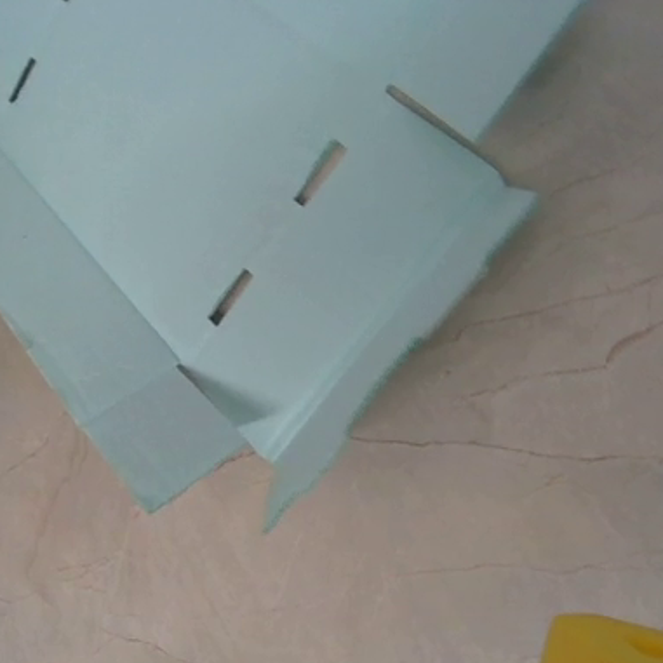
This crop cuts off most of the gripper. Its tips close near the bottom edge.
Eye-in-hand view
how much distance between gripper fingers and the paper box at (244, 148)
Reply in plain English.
The paper box at (244, 148) is located 6.5 inches from the end effector's fingertips.
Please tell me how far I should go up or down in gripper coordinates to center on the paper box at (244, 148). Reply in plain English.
For the arm to point straight at the paper box at (244, 148), its up/down shift in the tool frame is 1.9 inches up.
